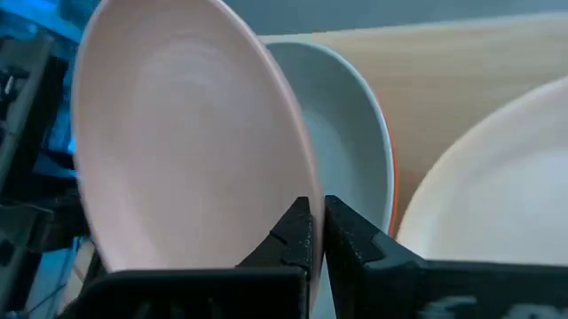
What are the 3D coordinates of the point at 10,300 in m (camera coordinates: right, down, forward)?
(-0.713, 0.358, 0.733)

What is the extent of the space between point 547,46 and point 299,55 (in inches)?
4.90

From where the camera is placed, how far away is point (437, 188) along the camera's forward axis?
135 mm

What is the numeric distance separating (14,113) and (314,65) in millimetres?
859

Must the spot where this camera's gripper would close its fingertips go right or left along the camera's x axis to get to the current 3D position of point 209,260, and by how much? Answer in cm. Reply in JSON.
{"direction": "left", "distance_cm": 5.2}

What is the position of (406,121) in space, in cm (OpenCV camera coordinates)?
(6.7, -2.2, 16.4)

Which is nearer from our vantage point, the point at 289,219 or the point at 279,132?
the point at 289,219

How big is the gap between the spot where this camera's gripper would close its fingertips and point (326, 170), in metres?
0.080

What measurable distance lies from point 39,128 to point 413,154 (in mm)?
873

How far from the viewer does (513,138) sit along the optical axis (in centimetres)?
12.3

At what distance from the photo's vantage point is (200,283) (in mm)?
35

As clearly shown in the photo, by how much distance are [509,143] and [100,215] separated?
216mm

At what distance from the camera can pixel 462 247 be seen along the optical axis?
5.36 inches

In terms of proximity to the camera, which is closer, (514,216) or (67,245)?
(514,216)

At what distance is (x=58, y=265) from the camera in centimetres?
72.5

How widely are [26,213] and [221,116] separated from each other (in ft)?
1.673

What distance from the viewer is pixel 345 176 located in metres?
0.179

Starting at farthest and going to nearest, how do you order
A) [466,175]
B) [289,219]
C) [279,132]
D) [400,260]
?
1. [466,175]
2. [279,132]
3. [289,219]
4. [400,260]

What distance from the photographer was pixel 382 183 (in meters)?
0.160

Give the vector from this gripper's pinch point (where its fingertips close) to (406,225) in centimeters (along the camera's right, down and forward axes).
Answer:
(4.4, 1.2, 2.5)

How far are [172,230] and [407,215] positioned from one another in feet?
0.411

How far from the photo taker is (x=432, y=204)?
5.36 inches

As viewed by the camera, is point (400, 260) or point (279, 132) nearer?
point (400, 260)

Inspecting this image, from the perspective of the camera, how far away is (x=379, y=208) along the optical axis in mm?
159

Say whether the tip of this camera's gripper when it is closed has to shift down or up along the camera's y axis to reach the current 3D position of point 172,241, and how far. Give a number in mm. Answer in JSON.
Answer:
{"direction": "down", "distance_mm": 27}

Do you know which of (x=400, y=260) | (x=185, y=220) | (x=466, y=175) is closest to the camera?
(x=400, y=260)

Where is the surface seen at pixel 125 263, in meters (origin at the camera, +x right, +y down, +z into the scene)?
(-0.093, 0.059, 0.163)
